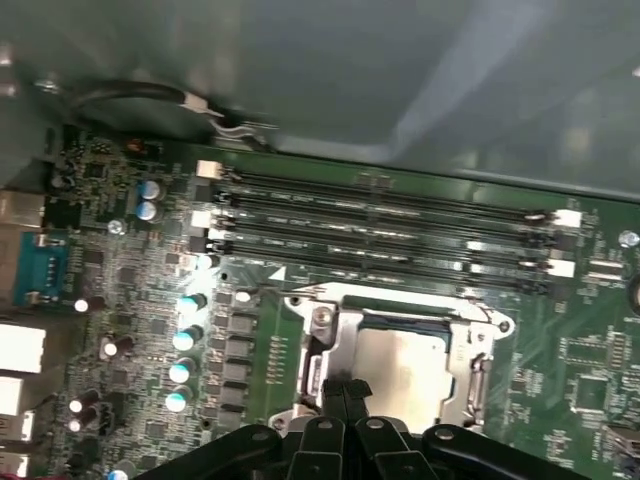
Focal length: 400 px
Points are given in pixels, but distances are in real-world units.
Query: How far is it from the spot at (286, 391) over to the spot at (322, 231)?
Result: 7.3 cm
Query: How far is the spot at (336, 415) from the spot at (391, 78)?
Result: 10.1 cm
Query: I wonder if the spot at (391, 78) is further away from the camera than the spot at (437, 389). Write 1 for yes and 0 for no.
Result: 0
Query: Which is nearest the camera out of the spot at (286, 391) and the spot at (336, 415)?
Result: The spot at (336, 415)
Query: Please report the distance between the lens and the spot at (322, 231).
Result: 17.4 cm
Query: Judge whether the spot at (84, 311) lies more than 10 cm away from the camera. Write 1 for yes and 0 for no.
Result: 1
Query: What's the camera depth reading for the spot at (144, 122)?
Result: 15.3 cm
